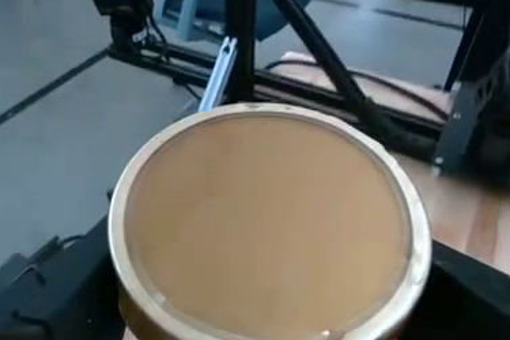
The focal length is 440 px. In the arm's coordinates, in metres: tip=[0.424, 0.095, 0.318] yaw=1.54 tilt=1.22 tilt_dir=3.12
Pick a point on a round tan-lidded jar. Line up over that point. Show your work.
Round tan-lidded jar: pixel (268, 226)
Where the gripper would land: (260, 237)
Offset right in the picture ~ -0.001 m
Offset up in the picture ~ -0.014 m (measured in the arm's xy plane; from this camera angle, the point appears above the landing spot)
Picture right, in the arm's axes = (cos(yaw), sin(yaw)) = (cos(1.54), sin(1.54)) = (0.031, 1.000)
Picture up, in the arm's axes = (-sin(yaw), cos(yaw)) = (-1.000, 0.031)
Move = offset right * picture right + offset up * picture up = -0.001 * (0.031, 1.000) + (-0.014) * (-1.000, 0.031) = (0.014, -0.001) m
Goal = tip + move = (0.424, 0.095) + (0.014, -0.001) = (0.438, 0.094) m
Length of the move = sqrt(0.014**2 + (-0.001)**2) = 0.014 m
Lined up already (within 0.02 m)? 0.014 < 0.02, so yes
